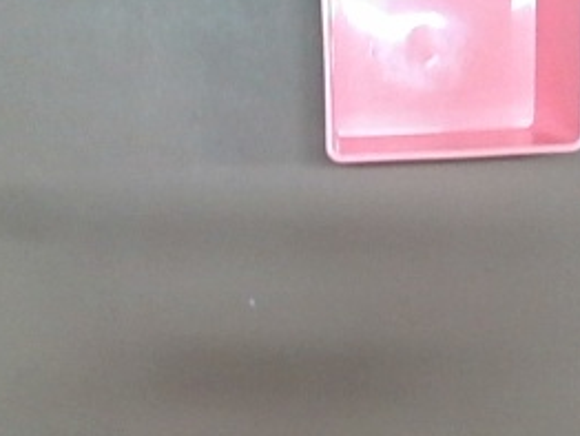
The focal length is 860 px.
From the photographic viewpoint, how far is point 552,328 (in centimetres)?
57.0

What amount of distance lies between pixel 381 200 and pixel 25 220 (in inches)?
9.07

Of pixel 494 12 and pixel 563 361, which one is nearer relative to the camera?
pixel 494 12

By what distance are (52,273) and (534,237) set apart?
31.5 cm

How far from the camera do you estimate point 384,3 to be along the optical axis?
0.534 metres

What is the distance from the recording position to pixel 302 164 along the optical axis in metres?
0.550

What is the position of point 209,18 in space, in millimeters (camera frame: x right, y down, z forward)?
(-50, -122, 536)

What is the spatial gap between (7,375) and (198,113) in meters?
0.217

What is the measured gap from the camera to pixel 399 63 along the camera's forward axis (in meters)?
0.540

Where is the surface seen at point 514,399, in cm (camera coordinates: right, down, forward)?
(15.2, 12.3, 57.7)

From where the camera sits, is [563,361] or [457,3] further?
[563,361]

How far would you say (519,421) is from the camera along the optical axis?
1.901 ft

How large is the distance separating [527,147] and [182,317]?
9.51 inches

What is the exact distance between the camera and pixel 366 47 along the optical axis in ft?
1.765

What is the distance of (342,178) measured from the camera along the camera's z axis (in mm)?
552

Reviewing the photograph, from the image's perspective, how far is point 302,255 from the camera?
0.559m

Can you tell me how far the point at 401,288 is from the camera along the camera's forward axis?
0.564m

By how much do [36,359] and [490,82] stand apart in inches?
13.57

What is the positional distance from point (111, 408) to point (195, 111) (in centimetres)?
20.7

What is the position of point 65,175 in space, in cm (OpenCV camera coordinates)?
(-14.4, -2.7, 54.7)
